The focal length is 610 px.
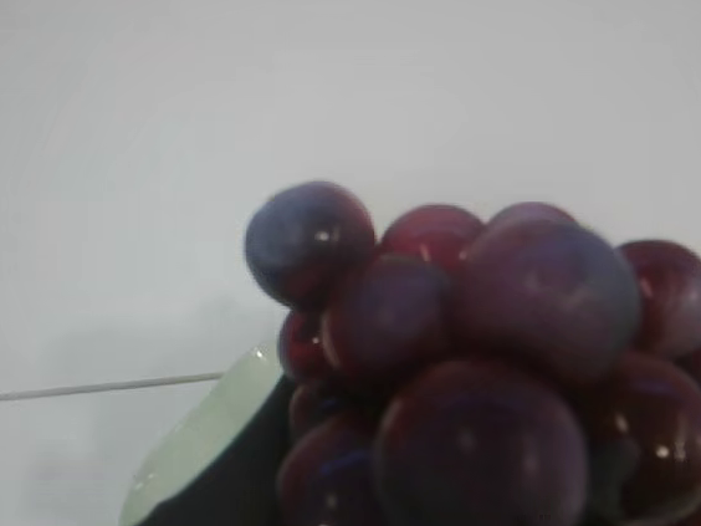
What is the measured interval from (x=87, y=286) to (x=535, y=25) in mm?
424

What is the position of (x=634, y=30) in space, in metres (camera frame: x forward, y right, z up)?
(0.521, 0.244, 0.200)

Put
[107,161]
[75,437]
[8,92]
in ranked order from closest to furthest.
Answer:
[75,437]
[107,161]
[8,92]

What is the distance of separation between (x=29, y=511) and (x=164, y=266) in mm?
149

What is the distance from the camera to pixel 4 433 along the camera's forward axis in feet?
1.04

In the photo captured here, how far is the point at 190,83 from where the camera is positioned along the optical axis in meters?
0.51

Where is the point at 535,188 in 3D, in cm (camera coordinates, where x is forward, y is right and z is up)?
(40.6, 12.3, 5.0)

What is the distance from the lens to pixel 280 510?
72 millimetres

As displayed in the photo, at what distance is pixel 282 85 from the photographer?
496 mm

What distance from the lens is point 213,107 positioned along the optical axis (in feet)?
1.59

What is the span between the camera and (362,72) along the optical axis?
49.9 cm

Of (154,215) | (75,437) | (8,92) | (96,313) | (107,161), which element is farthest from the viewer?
(8,92)

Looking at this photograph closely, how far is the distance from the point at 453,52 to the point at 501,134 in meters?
0.11

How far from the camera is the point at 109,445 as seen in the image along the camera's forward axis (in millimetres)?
310

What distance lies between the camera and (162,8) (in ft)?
1.94

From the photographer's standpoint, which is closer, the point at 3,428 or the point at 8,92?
the point at 3,428

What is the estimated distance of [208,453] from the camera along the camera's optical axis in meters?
0.25

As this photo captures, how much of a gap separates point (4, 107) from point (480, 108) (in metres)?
0.39

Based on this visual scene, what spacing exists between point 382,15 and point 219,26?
0.15 meters

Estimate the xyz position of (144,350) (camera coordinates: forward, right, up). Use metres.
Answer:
(0.345, -0.114, -0.048)

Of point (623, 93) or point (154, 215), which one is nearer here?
point (154, 215)

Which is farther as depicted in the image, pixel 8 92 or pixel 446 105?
pixel 8 92

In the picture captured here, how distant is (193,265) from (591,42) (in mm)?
379
